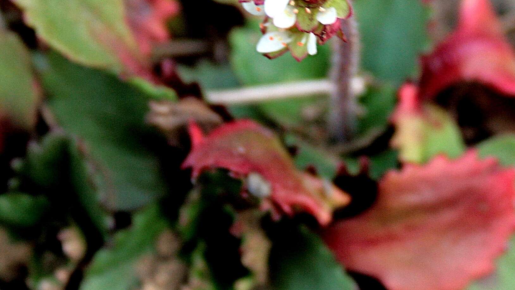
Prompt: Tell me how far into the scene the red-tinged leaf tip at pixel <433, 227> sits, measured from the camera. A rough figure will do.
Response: 13 centimeters

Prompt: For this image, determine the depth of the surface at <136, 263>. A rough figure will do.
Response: 13 centimeters

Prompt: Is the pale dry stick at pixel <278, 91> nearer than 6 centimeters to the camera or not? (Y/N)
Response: N

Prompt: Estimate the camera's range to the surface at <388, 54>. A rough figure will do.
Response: 15 centimeters

